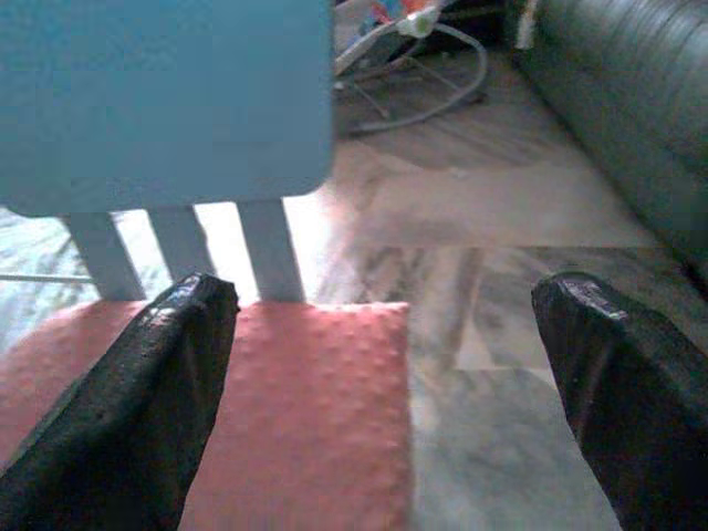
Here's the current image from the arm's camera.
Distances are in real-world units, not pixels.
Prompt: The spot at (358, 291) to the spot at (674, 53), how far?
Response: Roughly 25.1 inches.

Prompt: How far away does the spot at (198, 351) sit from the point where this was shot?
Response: Somewhere near 3.1 inches.

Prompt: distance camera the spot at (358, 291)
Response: Depth: 34.9 inches.

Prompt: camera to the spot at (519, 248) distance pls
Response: Depth: 35.8 inches.

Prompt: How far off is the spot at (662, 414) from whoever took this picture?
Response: About 2.5 inches from the camera.

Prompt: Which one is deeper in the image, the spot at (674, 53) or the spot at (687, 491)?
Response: It would be the spot at (674, 53).

